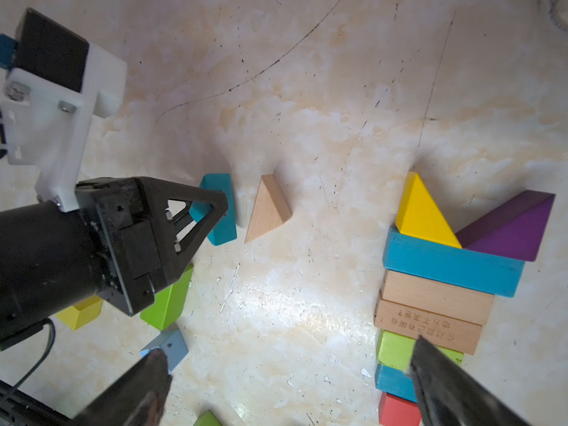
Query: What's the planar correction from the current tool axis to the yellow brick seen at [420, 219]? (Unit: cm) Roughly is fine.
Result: right: 9 cm, then up: 1 cm
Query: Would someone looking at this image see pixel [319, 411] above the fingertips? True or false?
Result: false
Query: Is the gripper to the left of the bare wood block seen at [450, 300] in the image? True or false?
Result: true
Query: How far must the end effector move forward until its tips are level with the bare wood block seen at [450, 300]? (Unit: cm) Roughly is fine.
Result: 9 cm
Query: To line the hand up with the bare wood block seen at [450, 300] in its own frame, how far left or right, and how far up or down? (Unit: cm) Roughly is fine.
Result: right: 12 cm, then down: 5 cm
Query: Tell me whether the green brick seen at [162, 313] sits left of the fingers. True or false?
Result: true
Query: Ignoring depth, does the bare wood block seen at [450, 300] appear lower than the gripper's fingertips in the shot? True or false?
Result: false
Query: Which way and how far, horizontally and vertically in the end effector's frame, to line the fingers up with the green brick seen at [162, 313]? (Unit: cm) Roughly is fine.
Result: left: 13 cm, then down: 11 cm
